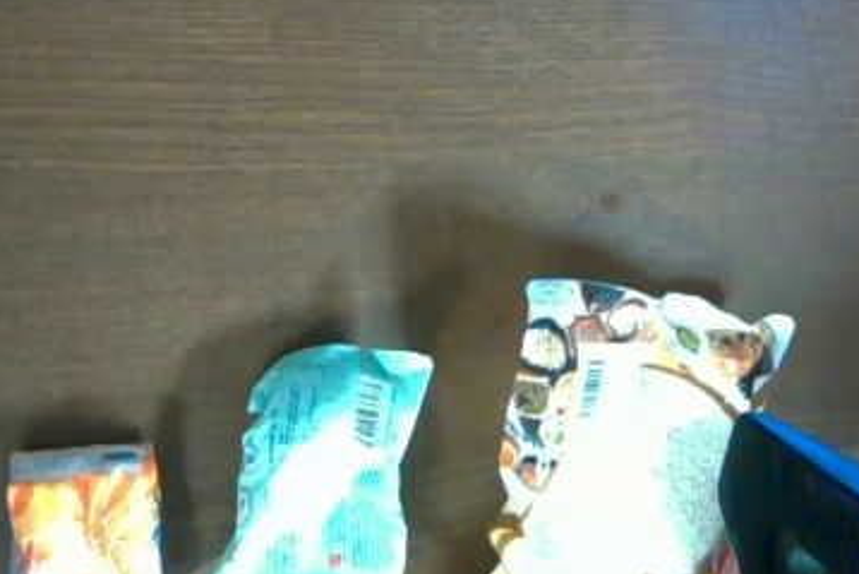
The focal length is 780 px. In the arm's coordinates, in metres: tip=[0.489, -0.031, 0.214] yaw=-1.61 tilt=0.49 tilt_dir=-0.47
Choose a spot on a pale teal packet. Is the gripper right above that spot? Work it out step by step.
Pale teal packet: at (317, 548)
Spot straight below the gripper: (218, 263)
Gap right in the image ≈ 0.035 m
Gap up in the image ≈ -0.103 m
Image right, in the arm's axes = (cos(yaw), sin(yaw)) = (cos(-1.61), sin(-1.61)) = (-0.039, -0.999)
Image up, in the arm's axes = (-sin(yaw), cos(yaw)) = (0.999, -0.039)
Move = gap right × image right + gap up × image up = 0.035 × (-0.039, -0.999) + (-0.103) × (0.999, -0.039) = (-0.104, -0.031) m
Goal = tip + move = (0.489, -0.031) + (-0.104, -0.031) = (0.385, -0.062) m
Length of the move = √((-0.104)² + (-0.031)²) = 0.109 m
Lined up (within 0.02 m)? 0.109 ≥ 0.02, so no
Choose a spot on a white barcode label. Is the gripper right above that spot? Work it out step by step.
White barcode label: at (370, 387)
Spot straight below the gripper: (218, 263)
Gap right in the image ≈ 0.054 m
Gap up in the image ≈ -0.043 m
Image right, in the arm's axes = (cos(yaw), sin(yaw)) = (cos(-1.61), sin(-1.61)) = (-0.039, -0.999)
Image up, in the arm's axes = (-sin(yaw), cos(yaw)) = (0.999, -0.039)
Move = gap right × image right + gap up × image up = 0.054 × (-0.039, -0.999) + (-0.043) × (0.999, -0.039) = (-0.045, -0.052) m
Goal = tip + move = (0.489, -0.031) + (-0.045, -0.052) = (0.444, -0.083) m
Length of the move = √((-0.045)² + (-0.052)²) = 0.069 m
Lined up (within 0.02 m)? 0.069 ≥ 0.02, so no
